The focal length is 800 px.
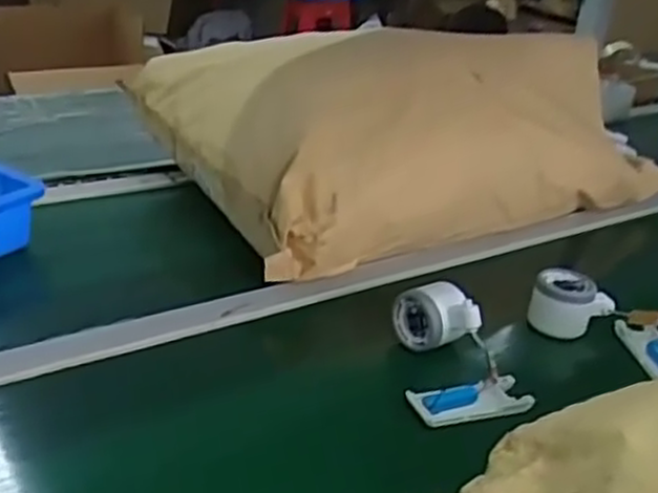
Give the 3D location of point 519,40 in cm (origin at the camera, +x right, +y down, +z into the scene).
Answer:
(24.2, -26.2, 102.5)

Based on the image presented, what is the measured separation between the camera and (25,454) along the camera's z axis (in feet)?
2.733

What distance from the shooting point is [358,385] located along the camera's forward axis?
0.779 m

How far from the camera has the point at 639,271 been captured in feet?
4.831

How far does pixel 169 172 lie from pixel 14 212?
296mm

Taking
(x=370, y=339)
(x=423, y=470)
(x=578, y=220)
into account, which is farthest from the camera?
(x=578, y=220)

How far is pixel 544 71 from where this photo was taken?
102.4cm

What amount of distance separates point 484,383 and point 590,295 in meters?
0.170

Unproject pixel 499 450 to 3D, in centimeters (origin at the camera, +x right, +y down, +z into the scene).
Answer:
(10.6, 12.8, 50.5)

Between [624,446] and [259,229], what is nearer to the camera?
[624,446]

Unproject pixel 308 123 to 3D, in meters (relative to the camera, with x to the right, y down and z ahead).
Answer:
(-0.023, -0.132, 0.854)

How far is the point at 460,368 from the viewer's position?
2.348 ft

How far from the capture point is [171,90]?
3.358 ft

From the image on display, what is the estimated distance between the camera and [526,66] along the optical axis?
3.327ft

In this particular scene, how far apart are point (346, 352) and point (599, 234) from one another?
472 mm

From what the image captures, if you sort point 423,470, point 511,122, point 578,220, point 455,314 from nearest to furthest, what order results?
point 423,470
point 455,314
point 511,122
point 578,220

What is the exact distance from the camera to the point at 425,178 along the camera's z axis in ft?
2.837

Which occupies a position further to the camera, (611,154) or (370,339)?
(611,154)

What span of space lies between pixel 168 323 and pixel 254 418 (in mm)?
134

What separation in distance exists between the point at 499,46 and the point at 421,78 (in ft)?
0.502

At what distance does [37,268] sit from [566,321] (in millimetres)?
572

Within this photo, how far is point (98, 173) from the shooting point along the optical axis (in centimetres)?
107.0
